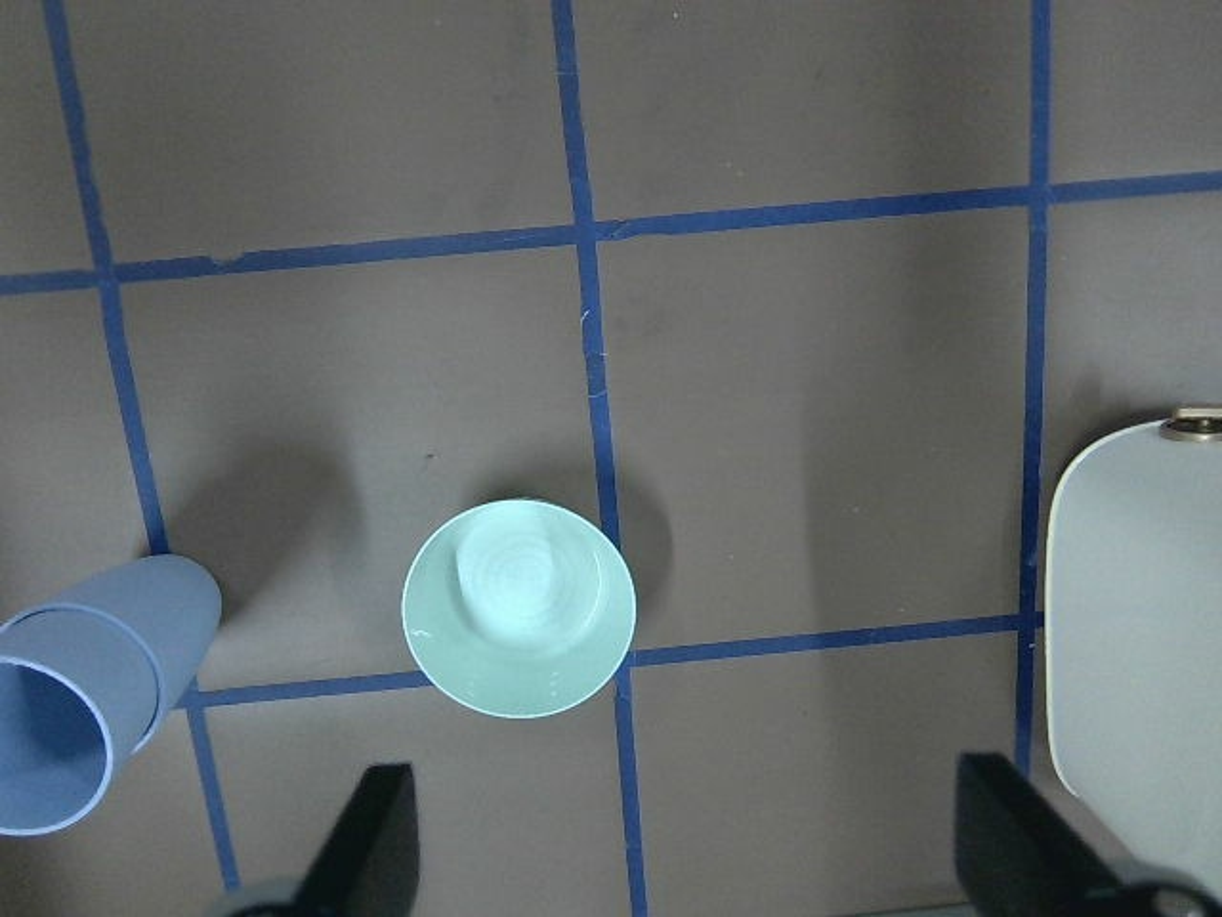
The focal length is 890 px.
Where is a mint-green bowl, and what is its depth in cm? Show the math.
Location: (520, 600)
Opposite edges: (403, 608), (634, 608)
Apparent size = 634 − 403 = 231 px
Real size ≈ 11.8 cm
Distance = focal length × real size ÷ apparent size = 890 × 11.8 ÷ 231 = 45.5 cm
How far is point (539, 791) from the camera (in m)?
0.524
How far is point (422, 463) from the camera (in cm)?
47.5
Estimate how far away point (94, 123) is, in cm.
43.0
